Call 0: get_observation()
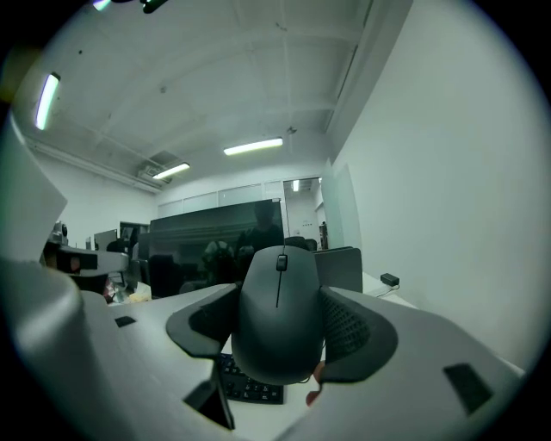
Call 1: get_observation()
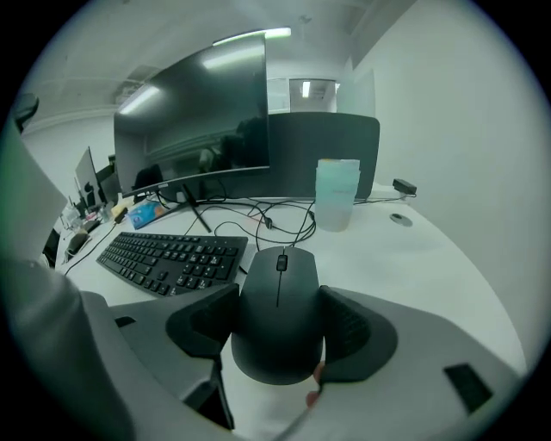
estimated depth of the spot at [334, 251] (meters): 0.23
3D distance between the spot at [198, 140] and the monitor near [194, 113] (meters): 0.07
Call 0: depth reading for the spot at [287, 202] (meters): 3.58
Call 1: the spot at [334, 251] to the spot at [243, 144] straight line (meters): 0.28
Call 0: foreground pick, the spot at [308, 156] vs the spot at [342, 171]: spot at [342, 171]
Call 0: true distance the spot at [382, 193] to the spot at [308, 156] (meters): 2.63
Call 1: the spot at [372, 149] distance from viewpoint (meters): 0.29
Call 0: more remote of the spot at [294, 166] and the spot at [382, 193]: spot at [294, 166]
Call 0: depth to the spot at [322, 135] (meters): 3.48
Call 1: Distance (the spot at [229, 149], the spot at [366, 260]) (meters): 0.35
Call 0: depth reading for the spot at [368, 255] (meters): 1.79
